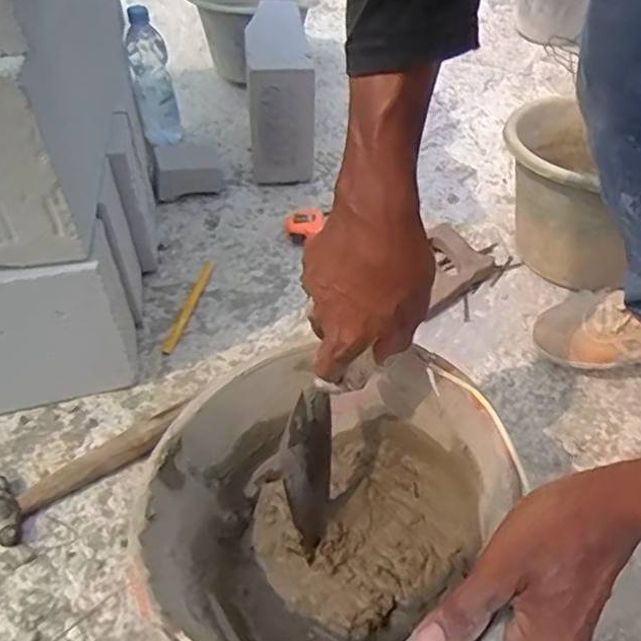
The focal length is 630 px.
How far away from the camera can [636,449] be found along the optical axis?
0.71m

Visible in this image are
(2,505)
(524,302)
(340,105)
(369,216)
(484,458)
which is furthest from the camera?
(340,105)

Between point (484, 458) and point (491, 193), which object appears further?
point (491, 193)

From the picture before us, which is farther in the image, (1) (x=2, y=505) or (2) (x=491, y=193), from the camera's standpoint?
(2) (x=491, y=193)

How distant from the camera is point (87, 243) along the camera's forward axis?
2.073 feet

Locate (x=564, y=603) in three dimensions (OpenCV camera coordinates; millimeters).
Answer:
(130, 150, 341)

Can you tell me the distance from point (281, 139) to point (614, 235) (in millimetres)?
515

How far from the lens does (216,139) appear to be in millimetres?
1129

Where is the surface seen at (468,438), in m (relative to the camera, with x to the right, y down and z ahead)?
(0.119, 0.094, 0.508)

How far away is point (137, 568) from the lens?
456 millimetres

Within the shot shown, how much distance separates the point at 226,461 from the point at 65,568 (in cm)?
20.5

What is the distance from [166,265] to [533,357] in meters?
0.53

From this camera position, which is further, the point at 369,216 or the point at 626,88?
the point at 626,88

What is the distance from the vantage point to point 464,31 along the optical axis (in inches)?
13.80

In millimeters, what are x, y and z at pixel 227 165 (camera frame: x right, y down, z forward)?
(-156, -264, 1072)

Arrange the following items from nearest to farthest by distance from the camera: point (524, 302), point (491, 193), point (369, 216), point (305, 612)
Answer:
point (369, 216)
point (305, 612)
point (524, 302)
point (491, 193)

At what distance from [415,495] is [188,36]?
48.09 inches

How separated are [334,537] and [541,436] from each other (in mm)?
295

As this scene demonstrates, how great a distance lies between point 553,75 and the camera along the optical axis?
1283 millimetres

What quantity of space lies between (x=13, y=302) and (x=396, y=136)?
46.1cm

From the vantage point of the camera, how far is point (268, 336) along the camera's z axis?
83.6cm

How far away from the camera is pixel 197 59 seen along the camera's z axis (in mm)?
1337

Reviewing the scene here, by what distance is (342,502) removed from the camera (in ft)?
1.91
